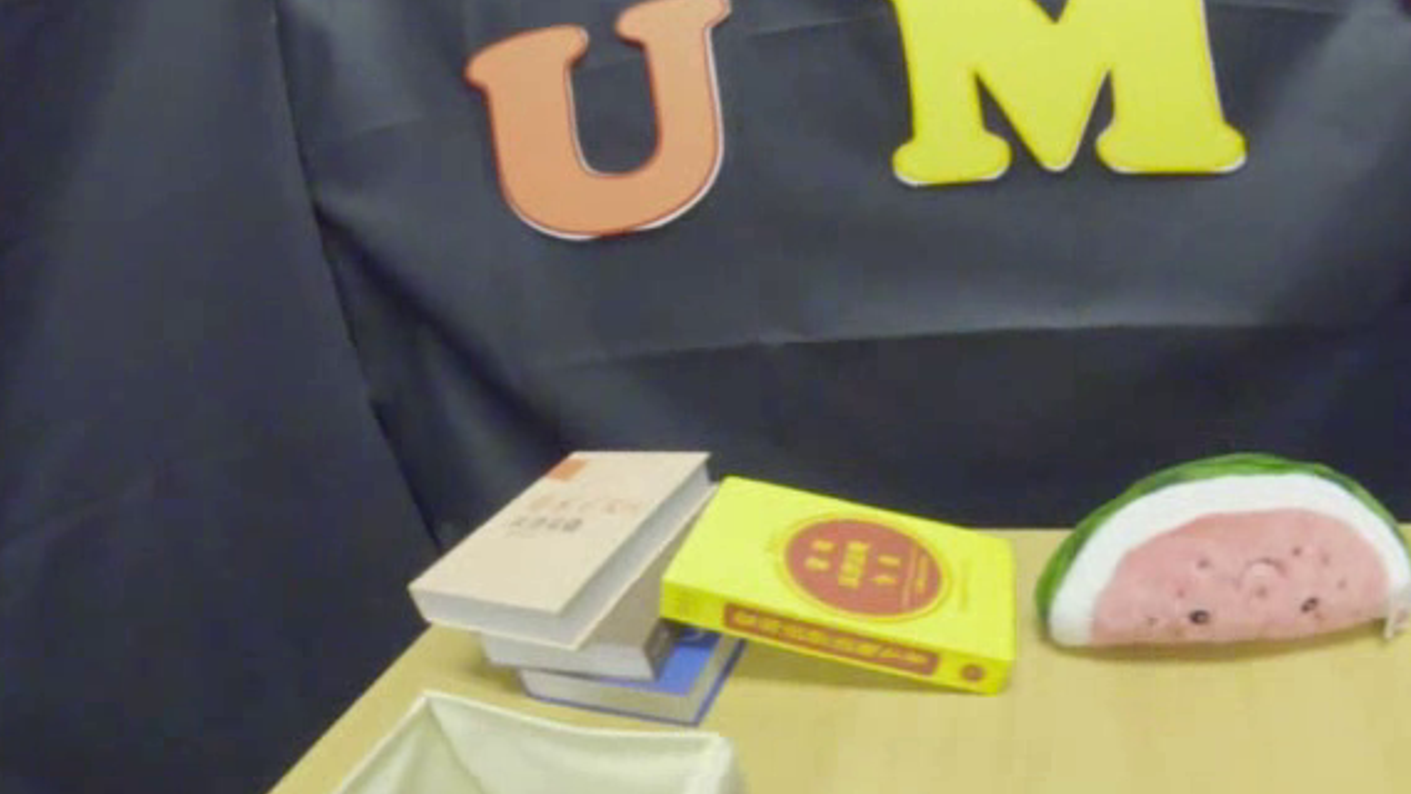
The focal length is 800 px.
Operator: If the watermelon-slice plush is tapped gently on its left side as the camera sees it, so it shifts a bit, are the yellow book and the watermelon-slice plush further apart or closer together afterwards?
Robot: further apart
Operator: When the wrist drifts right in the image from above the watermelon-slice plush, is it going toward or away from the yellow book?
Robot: away from
